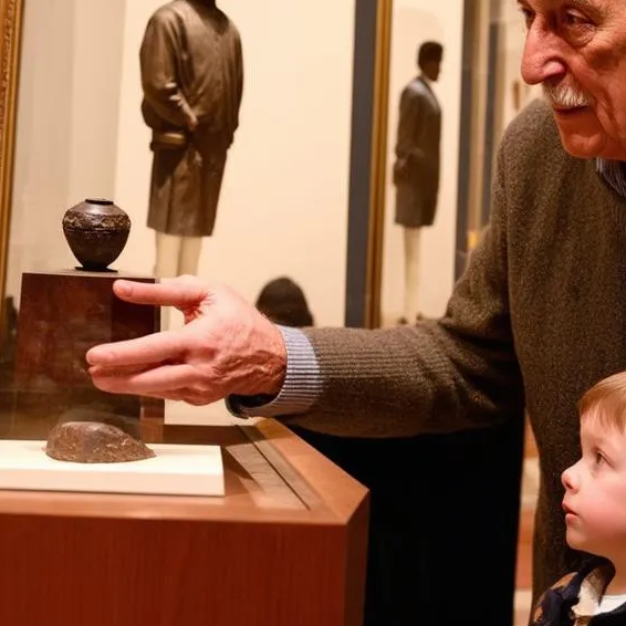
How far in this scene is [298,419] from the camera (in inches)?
71.2

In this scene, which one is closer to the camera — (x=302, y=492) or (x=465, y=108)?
(x=302, y=492)

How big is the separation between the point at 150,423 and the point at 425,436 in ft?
2.36

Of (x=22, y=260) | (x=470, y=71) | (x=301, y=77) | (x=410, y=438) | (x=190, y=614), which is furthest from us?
(x=470, y=71)

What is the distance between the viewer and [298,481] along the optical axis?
1.52 m

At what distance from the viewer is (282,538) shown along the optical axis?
1.33 meters

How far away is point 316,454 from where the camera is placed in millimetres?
1683

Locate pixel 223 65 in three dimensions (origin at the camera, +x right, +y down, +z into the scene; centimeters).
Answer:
(-20, -57, 307)

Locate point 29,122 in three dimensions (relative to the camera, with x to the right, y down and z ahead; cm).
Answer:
(-40, -27, 190)

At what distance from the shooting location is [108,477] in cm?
142

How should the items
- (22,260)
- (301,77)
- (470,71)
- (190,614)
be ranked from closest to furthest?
(190,614), (22,260), (301,77), (470,71)

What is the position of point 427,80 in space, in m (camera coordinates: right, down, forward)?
(0.36, -0.73, 4.17)

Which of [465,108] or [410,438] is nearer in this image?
[410,438]

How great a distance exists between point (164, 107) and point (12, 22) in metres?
1.10

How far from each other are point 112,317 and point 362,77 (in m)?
2.36

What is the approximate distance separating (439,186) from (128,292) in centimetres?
283

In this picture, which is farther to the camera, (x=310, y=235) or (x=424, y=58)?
(x=424, y=58)

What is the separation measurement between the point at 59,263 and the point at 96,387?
17 centimetres

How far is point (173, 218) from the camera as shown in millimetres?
2701

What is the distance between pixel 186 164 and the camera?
2.86 metres

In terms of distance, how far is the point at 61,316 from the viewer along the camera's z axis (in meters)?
1.48

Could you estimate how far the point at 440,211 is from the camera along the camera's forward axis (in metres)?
4.17

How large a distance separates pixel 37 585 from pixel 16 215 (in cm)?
59
